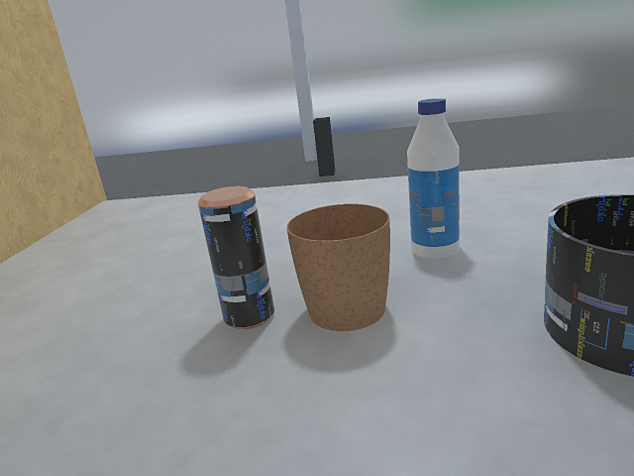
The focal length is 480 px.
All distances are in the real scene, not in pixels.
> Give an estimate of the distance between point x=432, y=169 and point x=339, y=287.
approx. 19.3 centimetres
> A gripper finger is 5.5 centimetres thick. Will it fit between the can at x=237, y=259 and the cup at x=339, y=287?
nope
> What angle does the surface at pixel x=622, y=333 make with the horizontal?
approx. 88 degrees
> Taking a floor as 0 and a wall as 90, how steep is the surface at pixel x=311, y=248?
approx. 89 degrees
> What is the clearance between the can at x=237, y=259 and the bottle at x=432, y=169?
approx. 19.4 centimetres
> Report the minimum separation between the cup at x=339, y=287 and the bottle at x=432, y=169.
approx. 9.5 centimetres
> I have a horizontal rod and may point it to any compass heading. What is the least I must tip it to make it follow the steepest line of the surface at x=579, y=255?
approx. 89 degrees
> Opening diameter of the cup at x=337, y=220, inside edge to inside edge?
approx. 9.4 centimetres
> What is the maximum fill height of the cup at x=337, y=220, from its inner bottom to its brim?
approx. 9.0 centimetres
